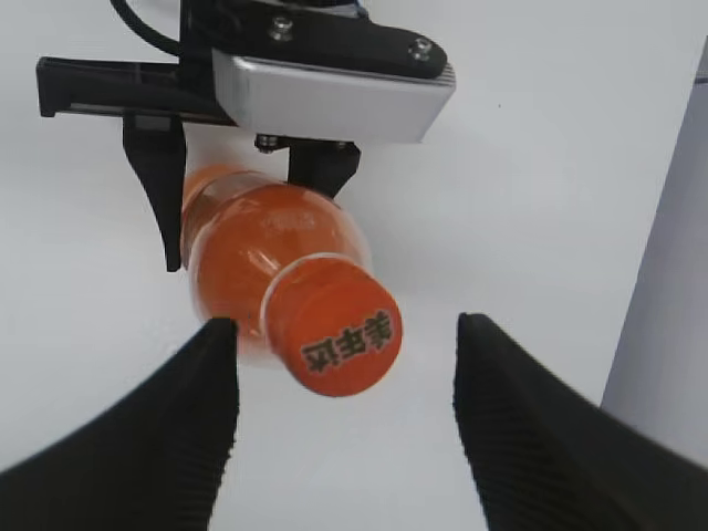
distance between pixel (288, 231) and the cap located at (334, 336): 4.4 cm
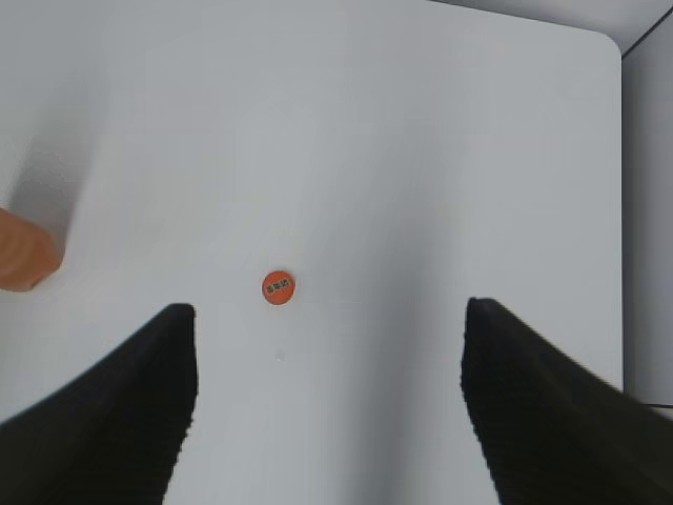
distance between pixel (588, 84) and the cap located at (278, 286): 38.0 cm
